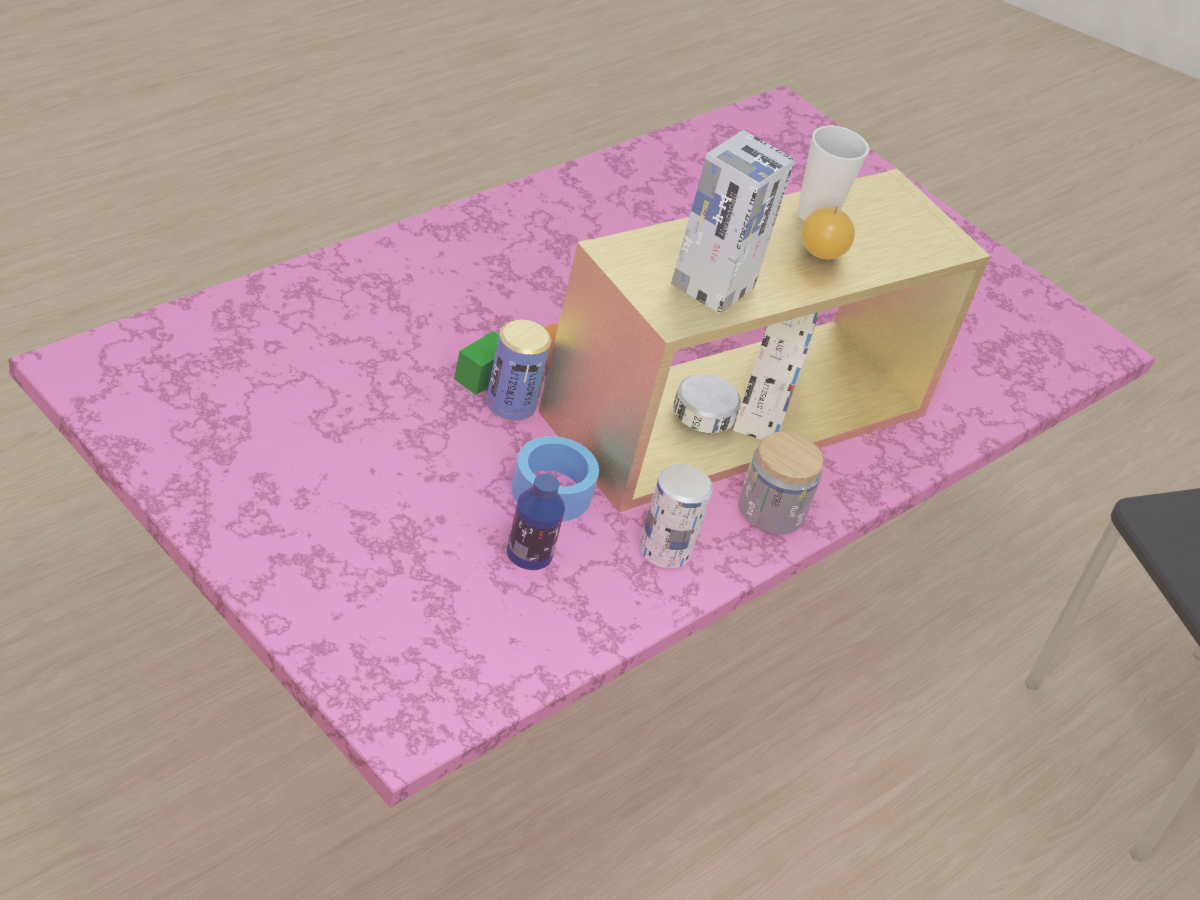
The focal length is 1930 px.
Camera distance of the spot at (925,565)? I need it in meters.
~3.71 m

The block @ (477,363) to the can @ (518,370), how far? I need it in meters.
~0.08 m

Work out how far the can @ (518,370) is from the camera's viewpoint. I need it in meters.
~2.42 m

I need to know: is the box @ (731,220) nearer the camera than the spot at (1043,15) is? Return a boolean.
True

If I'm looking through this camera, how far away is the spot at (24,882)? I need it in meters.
~2.84 m

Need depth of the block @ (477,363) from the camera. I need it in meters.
~2.48 m

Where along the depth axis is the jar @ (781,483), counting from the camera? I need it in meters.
~2.37 m

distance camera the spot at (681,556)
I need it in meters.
~2.33 m

